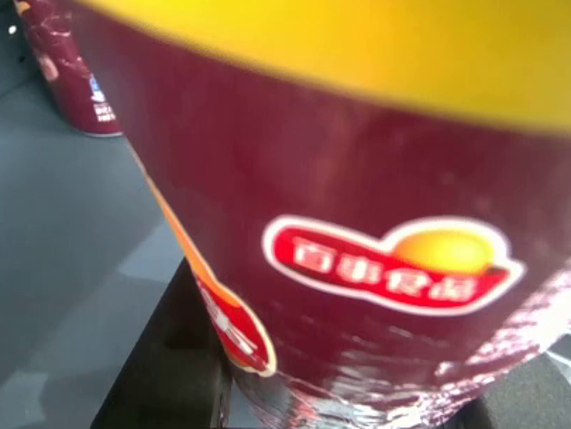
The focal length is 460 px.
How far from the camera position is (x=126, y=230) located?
272mm

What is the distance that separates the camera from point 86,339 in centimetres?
23.0

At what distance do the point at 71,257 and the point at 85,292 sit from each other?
2.3 centimetres

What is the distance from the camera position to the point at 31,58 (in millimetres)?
296

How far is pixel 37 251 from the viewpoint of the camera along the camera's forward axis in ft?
0.823

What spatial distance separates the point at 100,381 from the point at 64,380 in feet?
0.055

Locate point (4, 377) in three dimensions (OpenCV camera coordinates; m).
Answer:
(-0.132, 0.077, 0.211)

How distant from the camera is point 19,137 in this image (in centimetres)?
28.7

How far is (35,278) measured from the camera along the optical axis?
0.242 m

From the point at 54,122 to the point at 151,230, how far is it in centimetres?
10.3

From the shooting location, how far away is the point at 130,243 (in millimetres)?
267

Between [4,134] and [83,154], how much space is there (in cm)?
4.8

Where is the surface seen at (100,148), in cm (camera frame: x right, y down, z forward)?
(-12.0, -4.2, 30.1)

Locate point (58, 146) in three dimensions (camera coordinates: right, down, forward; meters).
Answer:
(-0.144, -0.043, 0.293)

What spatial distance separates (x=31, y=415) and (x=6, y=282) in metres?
0.072

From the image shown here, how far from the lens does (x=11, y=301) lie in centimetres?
23.2

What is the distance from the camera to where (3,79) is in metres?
0.285
